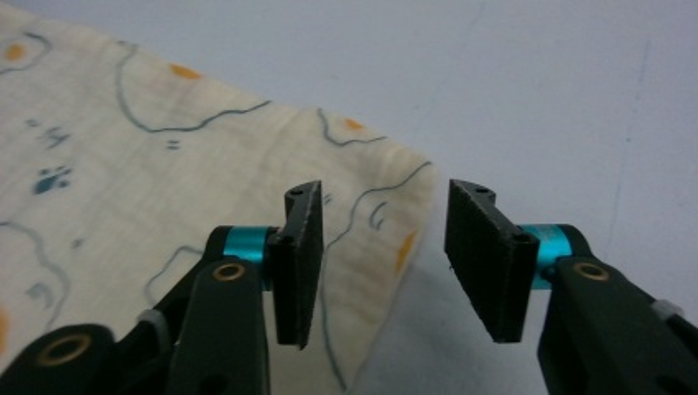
Is it more than 3 in from the camera to the spot at 78,260?
yes
What distance is the spot at 83,132 from the camera at?
6.1 in
Is the separation between the spot at 519,213 and the camera under 2 in?
no
Would you say the spot at 333,305 lies more than 2 in from where the camera is?
yes
Depth to the spot at 96,257, please.
5.0 in
How far does the camera sit from the spot at 647,171?
4.9 in
From where this photo was taken, how far away is the spot at 662,84?
5.6 in
